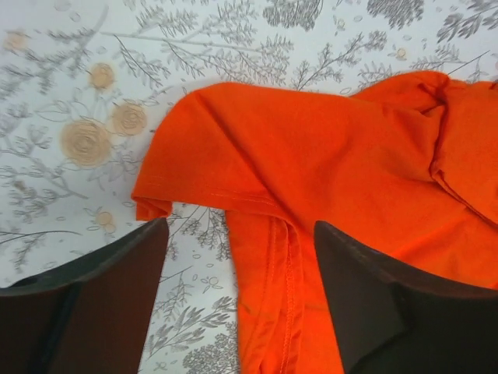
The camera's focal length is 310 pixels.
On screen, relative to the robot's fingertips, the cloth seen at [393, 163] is higher.
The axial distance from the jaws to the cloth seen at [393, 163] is 112 mm.
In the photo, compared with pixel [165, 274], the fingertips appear higher.
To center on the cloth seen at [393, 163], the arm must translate right.
